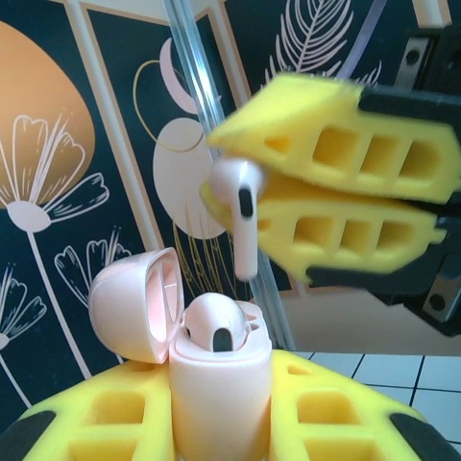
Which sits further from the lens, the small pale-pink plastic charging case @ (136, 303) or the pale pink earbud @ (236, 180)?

pale pink earbud

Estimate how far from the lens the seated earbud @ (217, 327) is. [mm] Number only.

69

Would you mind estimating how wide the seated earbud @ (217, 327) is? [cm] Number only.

1.2

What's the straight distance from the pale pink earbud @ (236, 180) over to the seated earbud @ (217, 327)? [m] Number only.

0.037

